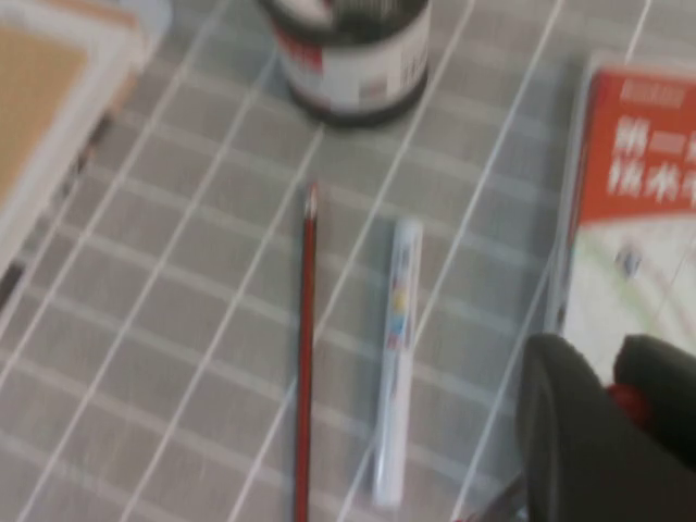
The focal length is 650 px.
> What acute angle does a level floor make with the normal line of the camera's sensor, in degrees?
71
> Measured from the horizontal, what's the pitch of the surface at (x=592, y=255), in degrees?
0
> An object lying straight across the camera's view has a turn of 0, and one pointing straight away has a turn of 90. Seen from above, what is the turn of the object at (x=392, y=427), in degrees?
84
